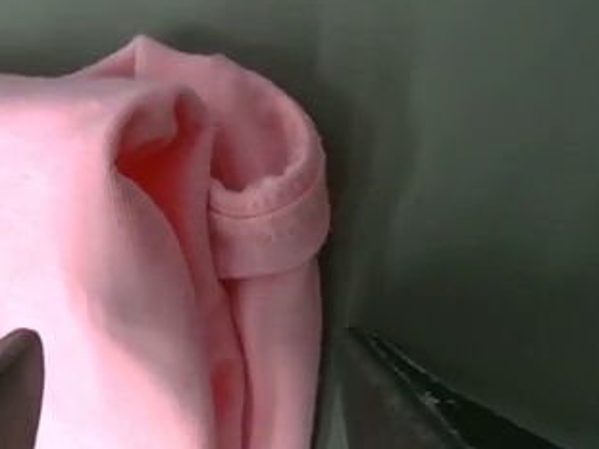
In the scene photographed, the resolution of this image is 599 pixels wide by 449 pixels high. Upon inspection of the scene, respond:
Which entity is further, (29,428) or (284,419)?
(284,419)

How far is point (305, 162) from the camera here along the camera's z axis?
0.13 metres

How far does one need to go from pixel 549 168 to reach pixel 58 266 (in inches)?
3.87

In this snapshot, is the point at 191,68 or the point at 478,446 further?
the point at 191,68

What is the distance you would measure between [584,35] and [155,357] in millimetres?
90

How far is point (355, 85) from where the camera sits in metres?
0.14

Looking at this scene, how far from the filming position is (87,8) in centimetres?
17.9

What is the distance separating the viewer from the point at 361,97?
14.1 centimetres

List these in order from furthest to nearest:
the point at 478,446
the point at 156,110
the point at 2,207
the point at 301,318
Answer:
the point at 2,207
the point at 301,318
the point at 156,110
the point at 478,446

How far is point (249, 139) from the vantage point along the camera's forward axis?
0.453 feet

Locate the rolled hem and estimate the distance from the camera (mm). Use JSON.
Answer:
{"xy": [259, 207], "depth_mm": 133}

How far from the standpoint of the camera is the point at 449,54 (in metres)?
0.13

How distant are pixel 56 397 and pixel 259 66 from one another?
0.09 metres

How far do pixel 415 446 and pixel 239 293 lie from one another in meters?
0.05

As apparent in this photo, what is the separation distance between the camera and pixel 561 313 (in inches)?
5.02

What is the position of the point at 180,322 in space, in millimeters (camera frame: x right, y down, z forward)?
(-22, 18, 136)

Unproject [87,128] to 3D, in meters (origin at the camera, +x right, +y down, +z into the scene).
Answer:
(-0.038, -0.017, 0.131)

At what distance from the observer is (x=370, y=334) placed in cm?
15.0
